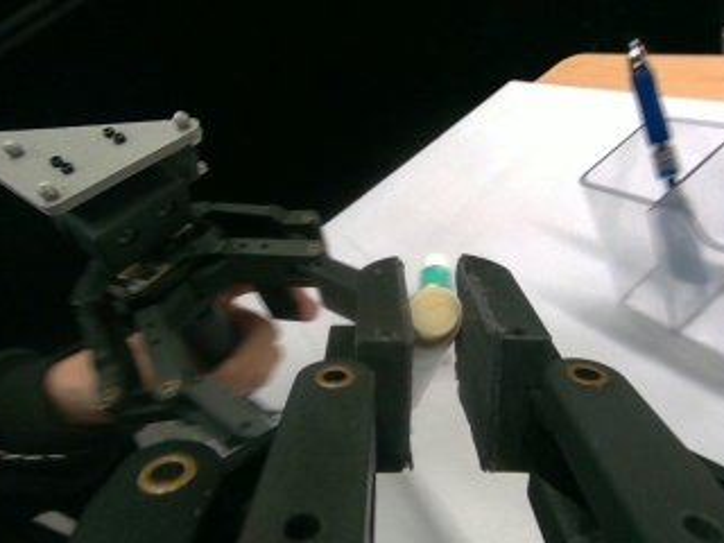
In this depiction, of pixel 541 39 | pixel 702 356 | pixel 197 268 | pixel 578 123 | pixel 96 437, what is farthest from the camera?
pixel 541 39

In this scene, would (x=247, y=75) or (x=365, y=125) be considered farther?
(x=365, y=125)

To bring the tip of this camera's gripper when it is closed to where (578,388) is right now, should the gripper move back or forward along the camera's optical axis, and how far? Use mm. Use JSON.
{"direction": "back", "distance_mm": 46}

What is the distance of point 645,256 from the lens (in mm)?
249

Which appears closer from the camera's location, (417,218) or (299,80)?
(417,218)

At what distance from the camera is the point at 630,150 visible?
26.0 cm

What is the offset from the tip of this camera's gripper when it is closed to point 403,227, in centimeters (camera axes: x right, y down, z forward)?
(2.9, -5.3, 38.9)

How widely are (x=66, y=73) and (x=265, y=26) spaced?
35.3 centimetres

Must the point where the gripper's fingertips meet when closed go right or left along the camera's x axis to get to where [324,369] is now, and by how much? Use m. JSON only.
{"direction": "left", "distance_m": 0.020}

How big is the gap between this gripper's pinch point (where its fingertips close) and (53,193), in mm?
132

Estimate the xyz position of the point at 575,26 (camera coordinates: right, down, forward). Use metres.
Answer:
(0.595, -0.683, 1.331)

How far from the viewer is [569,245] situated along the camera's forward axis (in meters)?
0.367

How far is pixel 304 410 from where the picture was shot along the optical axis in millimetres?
63

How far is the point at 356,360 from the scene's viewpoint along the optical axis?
74 millimetres

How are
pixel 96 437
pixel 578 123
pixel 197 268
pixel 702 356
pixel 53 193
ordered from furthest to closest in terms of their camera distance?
pixel 578 123 > pixel 96 437 > pixel 702 356 > pixel 197 268 > pixel 53 193

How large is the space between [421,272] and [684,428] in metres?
0.210

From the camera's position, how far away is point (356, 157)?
111.2 centimetres

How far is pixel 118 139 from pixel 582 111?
0.454m

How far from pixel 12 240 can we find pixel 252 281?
34.38 inches

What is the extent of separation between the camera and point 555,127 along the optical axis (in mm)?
493

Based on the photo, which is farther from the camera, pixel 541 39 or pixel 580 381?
pixel 541 39

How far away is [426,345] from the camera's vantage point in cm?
9.5

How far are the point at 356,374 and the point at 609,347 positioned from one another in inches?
10.56

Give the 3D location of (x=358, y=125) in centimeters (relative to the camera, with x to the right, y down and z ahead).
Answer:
(-0.6, -32.3, 109.0)

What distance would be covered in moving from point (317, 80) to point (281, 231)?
34.41 inches

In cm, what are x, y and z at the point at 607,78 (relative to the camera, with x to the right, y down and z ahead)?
(28.5, -22.4, 55.3)

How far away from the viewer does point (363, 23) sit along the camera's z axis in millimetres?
1026
